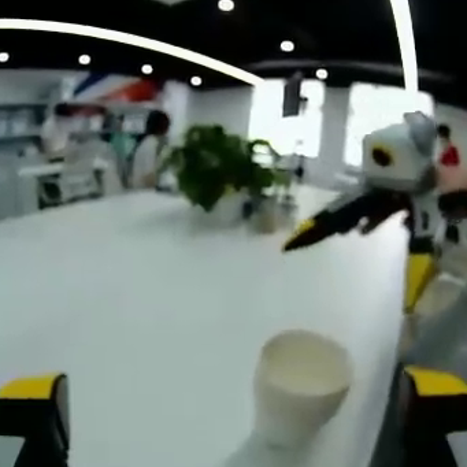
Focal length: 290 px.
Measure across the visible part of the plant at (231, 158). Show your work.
Physical size: about 29.0 cm
Edges: (177, 175), (272, 147)
Size in pixels = sqrt((272 - 177)^2 + (175 - 147)^2) = 99 px
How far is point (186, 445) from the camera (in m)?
0.227
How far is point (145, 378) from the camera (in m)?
0.305
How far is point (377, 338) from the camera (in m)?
0.392
